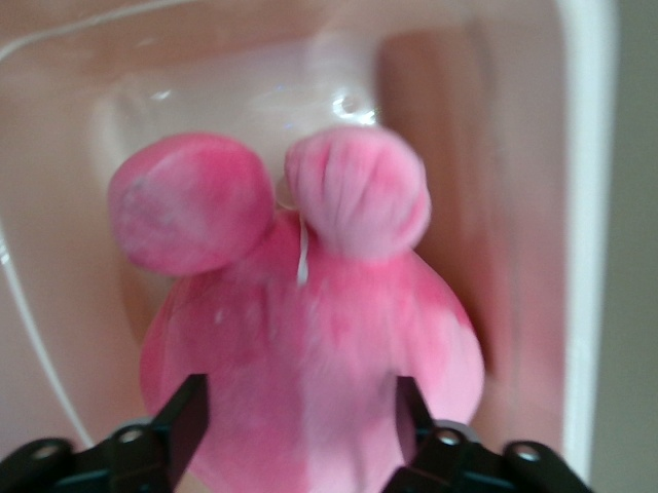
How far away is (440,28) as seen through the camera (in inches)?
8.97

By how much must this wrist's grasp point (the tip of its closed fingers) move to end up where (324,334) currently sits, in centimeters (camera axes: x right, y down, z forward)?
(0.8, -2.4, 0.0)

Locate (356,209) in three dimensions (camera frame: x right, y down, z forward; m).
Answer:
(0.010, -0.016, 0.159)

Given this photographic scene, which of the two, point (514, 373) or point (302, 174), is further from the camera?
point (514, 373)

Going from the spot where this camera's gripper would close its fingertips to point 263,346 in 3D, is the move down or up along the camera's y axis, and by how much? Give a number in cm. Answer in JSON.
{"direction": "up", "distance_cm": 1.9}

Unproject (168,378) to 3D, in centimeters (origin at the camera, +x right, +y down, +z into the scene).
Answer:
(-7.2, 5.8, 17.5)

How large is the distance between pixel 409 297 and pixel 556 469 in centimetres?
8.9

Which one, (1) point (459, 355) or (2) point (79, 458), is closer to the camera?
(2) point (79, 458)

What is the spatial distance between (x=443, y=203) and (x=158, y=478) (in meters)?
0.225

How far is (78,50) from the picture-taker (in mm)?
224

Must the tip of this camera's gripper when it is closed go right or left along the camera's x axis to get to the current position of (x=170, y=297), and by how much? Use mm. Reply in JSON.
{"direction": "left", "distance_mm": 67}

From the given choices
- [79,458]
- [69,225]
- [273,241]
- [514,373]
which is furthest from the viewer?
[514,373]

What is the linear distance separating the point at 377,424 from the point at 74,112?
0.242 m

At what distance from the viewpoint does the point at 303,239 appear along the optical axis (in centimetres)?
17.7

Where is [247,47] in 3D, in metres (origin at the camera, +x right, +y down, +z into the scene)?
(-0.049, -0.118, 0.232)

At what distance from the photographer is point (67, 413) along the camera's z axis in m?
0.304

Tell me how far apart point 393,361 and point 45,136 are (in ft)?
0.789

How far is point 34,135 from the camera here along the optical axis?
23.7 cm

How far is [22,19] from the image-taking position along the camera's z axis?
0.704 feet

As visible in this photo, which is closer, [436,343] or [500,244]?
[436,343]

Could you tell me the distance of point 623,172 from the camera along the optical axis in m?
0.279

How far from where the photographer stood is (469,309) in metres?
0.285

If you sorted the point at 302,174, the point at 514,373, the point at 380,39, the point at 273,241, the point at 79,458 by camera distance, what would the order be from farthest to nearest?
the point at 514,373 > the point at 380,39 > the point at 273,241 > the point at 302,174 > the point at 79,458

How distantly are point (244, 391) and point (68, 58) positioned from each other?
0.212 metres

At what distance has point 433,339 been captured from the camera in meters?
0.175

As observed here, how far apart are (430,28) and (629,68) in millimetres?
138

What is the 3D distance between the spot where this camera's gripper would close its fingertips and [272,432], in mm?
20
